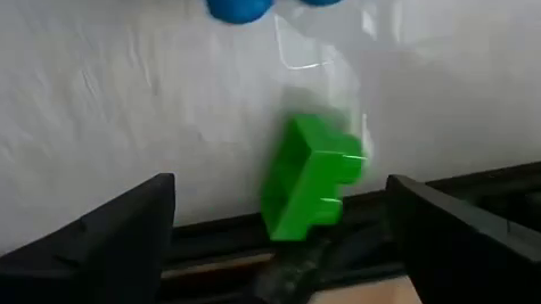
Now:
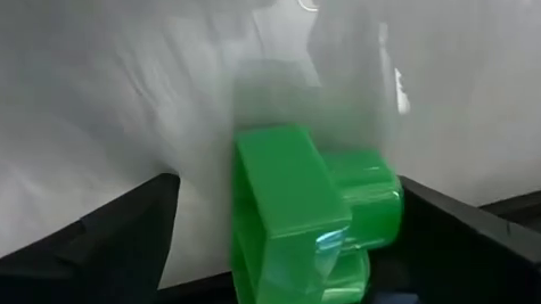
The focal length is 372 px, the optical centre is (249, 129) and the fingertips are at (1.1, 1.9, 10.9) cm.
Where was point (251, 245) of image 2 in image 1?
[291, 169]
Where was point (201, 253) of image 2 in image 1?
[243, 194]
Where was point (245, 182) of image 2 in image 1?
[296, 134]
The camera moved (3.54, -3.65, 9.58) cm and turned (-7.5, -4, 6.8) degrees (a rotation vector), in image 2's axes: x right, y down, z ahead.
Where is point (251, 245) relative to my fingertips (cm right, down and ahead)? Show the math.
Match in image 1: (291, 169)
Lens distortion: small
Corrected for the turn = (291, 169) rotated by (7.5, 4, -6.8) degrees = (319, 114)
Shift in y = 114 - 245 = -131 px
Pixels from centre = 114 - 129 = -15 px
Depth = (focal length * move down - pixels from centre * move ahead) / shift = (372 * (-3.65) - (-15) * 9.58) / (-131) = (-1357.8 - (-143.7)) / (-131) = -1214.1 / (-131) = 9.3 cm
Right of the camera = (x - centre x) * depth / focal length = (251 - 249) * 9.3 / 372 = 0.1 cm
Down from the camera = (y - centre y) * depth / focal length = (245 - 129) * 9.3 / 372 = 2.9 cm
Offset = (right, down, depth) - fingertips = (0.1, 2.9, 9.3) - (1.1, 1.9, 10.9) = (-1.0, 1.0, -1.6) cm
Would the fingertips close on that exact spot? yes
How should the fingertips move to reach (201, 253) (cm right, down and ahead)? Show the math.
Match in image 1: (243, 194)
Lens distortion: small
Corrected for the turn = (243, 194) rotated by (7.5, 4, -6.8) degrees = (274, 144)
Shift in y = 144 - 253 = -109 px
Pixels from centre = 144 - 129 = 15 px
Depth = (focal length * move down - pixels from centre * move ahead) / shift = (372 * (-3.65) - 15 * 9.58) / (-109) = (-1357.8 - 143.7) / (-109) = -1501.5 / (-109) = 13.8 cm
Right of the camera = (x - centre x) * depth / focal length = (201 - 249) * 13.8 / 372 = -1.8 cm
Down from the camera = (y - centre y) * depth / focal length = (253 - 129) * 13.8 / 372 = 4.6 cm
Offset = (right, down, depth) - fingertips = (-1.8, 4.6, 13.8) - (1.1, 1.9, 10.9) = (-2.9, 2.7, 2.9) cm
Would the fingertips close on that exact spot? no
